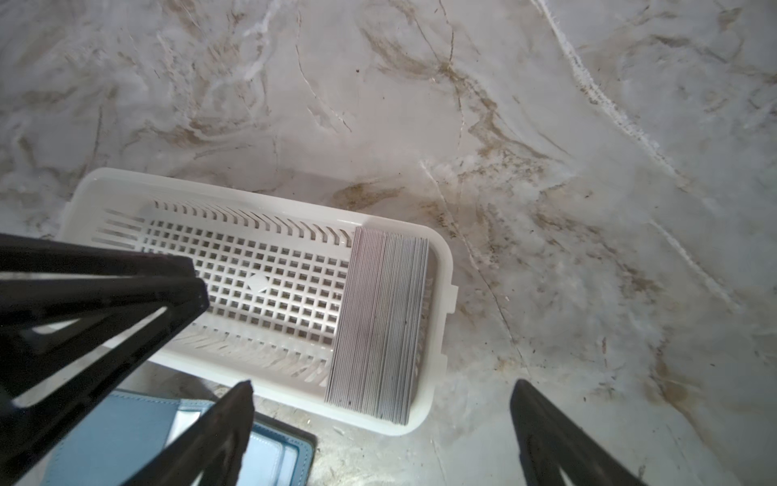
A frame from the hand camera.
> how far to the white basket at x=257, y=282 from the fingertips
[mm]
147
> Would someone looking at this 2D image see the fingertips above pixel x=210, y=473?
yes
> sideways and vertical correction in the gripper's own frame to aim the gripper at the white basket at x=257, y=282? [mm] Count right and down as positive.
(-92, 31)
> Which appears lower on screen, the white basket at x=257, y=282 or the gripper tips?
the gripper tips
